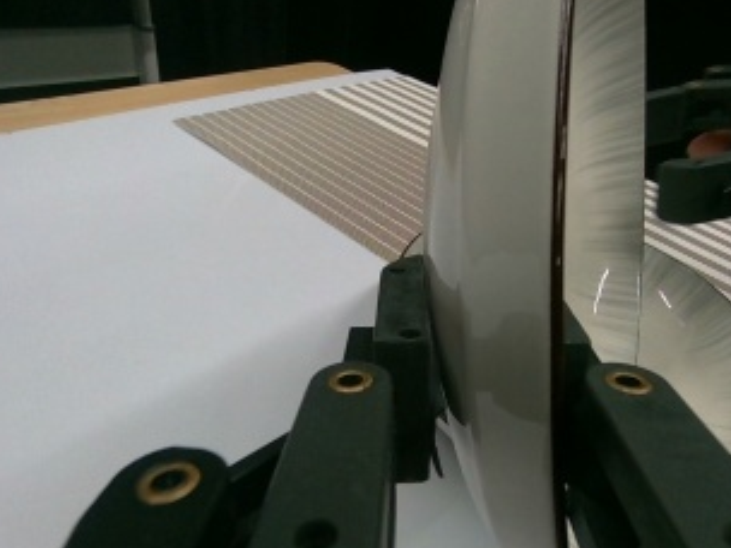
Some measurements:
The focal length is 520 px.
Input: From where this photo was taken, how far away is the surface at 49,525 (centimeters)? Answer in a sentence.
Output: The surface at 49,525 lies at roughly 17.4 cm from the camera.
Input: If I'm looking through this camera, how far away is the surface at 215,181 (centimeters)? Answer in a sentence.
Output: Measured from the camera, the surface at 215,181 is 35.7 cm away.
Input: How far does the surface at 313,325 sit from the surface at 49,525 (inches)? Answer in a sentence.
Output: The vector from the surface at 49,525 to the surface at 313,325 has a length of 5.1 in.
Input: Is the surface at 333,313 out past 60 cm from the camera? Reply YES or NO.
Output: NO.
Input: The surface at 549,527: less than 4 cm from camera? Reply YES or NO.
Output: NO.
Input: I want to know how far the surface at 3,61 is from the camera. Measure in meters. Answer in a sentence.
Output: The depth of the surface at 3,61 is 1.397 m.
